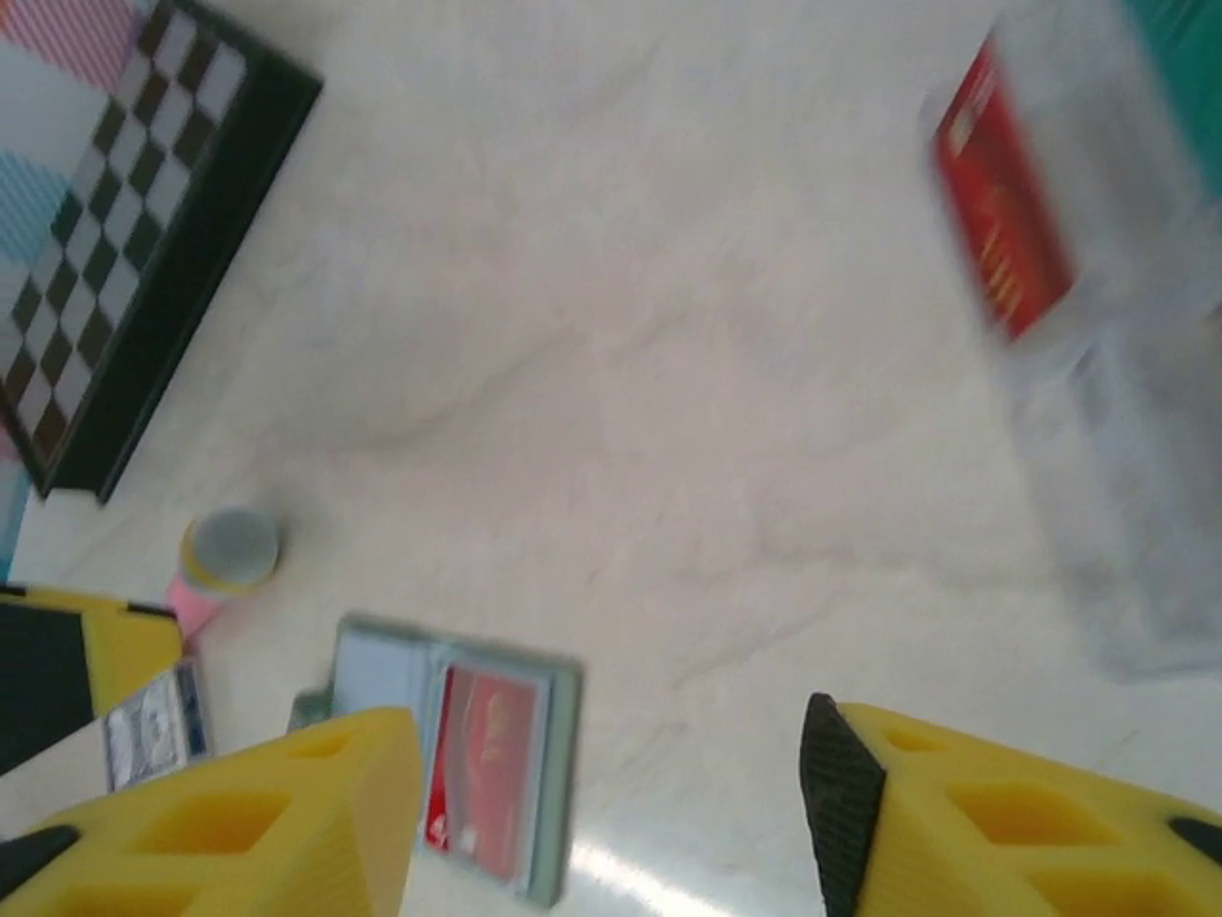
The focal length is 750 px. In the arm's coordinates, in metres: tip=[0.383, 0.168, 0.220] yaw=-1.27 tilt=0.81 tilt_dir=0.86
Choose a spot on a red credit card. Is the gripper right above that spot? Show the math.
Red credit card: pixel (485, 736)
Going straight down, the gripper lands at: (891, 657)
Offset right in the picture ≈ -0.179 m
Offset up in the picture ≈ -0.039 m
Picture right, in the arm's axes = (cos(yaw), sin(yaw)) = (cos(-1.27), sin(-1.27)) = (0.296, -0.955)
Picture up, in the arm's axes = (-sin(yaw), cos(yaw)) = (0.955, 0.296)
Move = offset right · picture right + offset up · picture up = -0.179 · (0.296, -0.955) + (-0.039) · (0.955, 0.296) = (-0.090, 0.159) m
Target = tip + move = (0.383, 0.168) + (-0.090, 0.159) = (0.293, 0.327) m
Distance to move = √((-0.090)² + 0.159²) = 0.183 m
Lined up (within 0.02 m)? 0.183 ≥ 0.02, so no
